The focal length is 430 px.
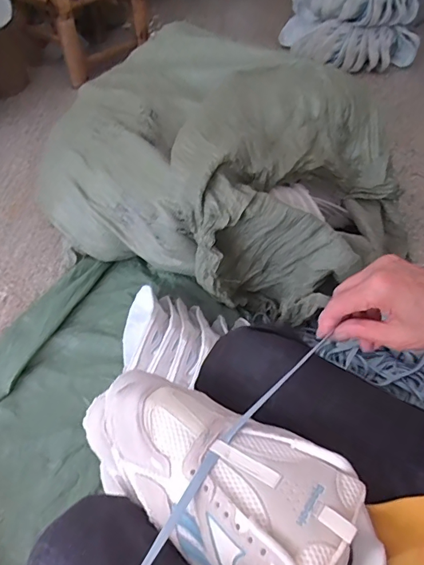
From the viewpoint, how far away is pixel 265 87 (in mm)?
935

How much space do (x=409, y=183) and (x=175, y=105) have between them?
33.16 inches

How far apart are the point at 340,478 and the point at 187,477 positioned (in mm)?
111

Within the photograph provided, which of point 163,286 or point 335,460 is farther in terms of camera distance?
point 163,286

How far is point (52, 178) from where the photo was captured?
0.977m

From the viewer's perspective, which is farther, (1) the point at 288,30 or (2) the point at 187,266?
(1) the point at 288,30

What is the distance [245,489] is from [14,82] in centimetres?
166.6

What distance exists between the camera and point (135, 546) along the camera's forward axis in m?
0.318

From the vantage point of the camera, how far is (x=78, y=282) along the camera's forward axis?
38.73 inches

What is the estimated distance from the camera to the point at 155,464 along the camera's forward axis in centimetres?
33.8

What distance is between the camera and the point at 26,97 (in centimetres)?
156.8

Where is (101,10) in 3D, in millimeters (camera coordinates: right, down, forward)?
(-436, -1075, 1696)

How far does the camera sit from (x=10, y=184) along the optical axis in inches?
48.16

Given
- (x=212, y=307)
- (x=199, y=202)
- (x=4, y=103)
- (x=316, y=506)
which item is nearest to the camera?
(x=316, y=506)

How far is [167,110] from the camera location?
97.1 centimetres

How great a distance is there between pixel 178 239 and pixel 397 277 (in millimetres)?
543

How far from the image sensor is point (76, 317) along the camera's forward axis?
947 mm

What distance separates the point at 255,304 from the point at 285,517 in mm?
709

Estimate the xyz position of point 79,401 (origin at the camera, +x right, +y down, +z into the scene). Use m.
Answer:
(-0.252, 0.227, 0.829)

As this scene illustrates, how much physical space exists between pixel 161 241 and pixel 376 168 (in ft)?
1.883

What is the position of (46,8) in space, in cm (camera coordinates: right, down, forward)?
(-52.2, -86.6, 135.3)

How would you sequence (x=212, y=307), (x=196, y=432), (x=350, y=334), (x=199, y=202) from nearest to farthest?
(x=196, y=432)
(x=350, y=334)
(x=199, y=202)
(x=212, y=307)

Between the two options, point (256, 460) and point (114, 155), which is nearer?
point (256, 460)
